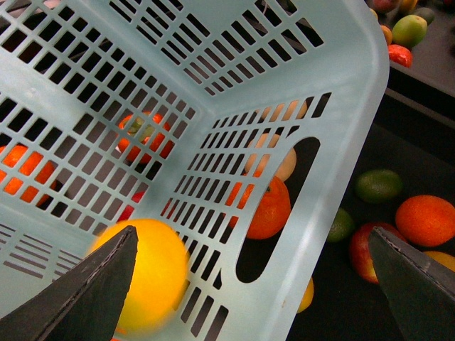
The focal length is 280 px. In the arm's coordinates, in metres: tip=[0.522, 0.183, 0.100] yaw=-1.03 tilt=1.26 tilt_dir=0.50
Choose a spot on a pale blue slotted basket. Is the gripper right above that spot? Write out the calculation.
Pale blue slotted basket: pixel (334, 93)
Where the gripper would land: (216, 318)
Error right in the image ≈ 0.074 m
Error up in the image ≈ 0.137 m
Image right, in the arm's axes = (cos(yaw), sin(yaw)) = (cos(-1.03), sin(-1.03)) = (0.515, -0.857)
Image up, in the arm's axes = (-sin(yaw), cos(yaw)) = (0.857, 0.515)
Move = error right × image right + error up × image up = 0.074 × (0.515, -0.857) + 0.137 × (0.857, 0.515) = (0.156, 0.007) m
Goal = tip + move = (0.522, 0.183) + (0.156, 0.007) = (0.678, 0.190) m
Distance to move = √(0.156² + 0.007²) = 0.156 m
Lined up (within 0.02 m)? 0.156 ≥ 0.02, so no
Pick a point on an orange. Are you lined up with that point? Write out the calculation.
Orange: pixel (270, 209)
Where the gripper would land: (216, 318)
Error right in the image ≈ 0.082 m
Error up in the image ≈ 0.169 m
Image right, in the arm's axes = (cos(yaw), sin(yaw)) = (cos(-1.03), sin(-1.03)) = (0.515, -0.857)
Image up, in the arm's axes = (-sin(yaw), cos(yaw)) = (0.857, 0.515)
Move = error right × image right + error up × image up = 0.082 × (0.515, -0.857) + 0.169 × (0.857, 0.515) = (0.187, 0.017) m
Goal = tip + move = (0.522, 0.183) + (0.187, 0.017) = (0.709, 0.200) m
Distance to move = √(0.187² + 0.017²) = 0.188 m
Lined up (within 0.02 m)? 0.188 ≥ 0.02, so no
